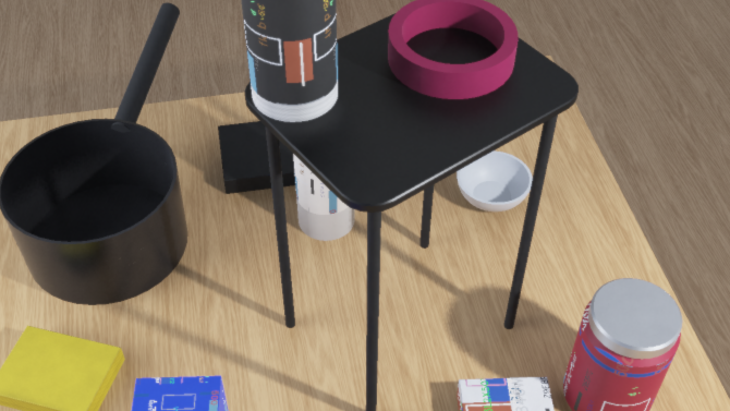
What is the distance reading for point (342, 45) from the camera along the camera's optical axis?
71.7 cm

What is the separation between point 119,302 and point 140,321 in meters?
0.033

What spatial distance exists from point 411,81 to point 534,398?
0.314 m

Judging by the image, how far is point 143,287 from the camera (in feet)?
3.018

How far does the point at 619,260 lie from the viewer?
95.7cm

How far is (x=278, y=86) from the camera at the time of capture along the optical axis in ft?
2.085

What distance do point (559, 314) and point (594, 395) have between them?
132mm

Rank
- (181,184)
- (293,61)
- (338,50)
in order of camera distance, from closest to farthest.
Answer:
(293,61) → (338,50) → (181,184)

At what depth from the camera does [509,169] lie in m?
1.023

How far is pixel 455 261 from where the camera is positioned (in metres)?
0.955

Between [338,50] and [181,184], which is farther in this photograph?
[181,184]

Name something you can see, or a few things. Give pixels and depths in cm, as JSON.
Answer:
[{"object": "bowl", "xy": [495, 182], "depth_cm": 102.7}, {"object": "jar", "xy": [622, 353], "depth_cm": 73.9}]

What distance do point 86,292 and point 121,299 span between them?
0.035m

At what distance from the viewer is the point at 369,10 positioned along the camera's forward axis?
2322 millimetres

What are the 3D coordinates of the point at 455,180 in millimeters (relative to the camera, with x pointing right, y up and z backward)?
(101, 28, -1034)

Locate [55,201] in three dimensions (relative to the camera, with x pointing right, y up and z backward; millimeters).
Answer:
(-331, 5, -996)

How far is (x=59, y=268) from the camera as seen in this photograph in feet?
2.872
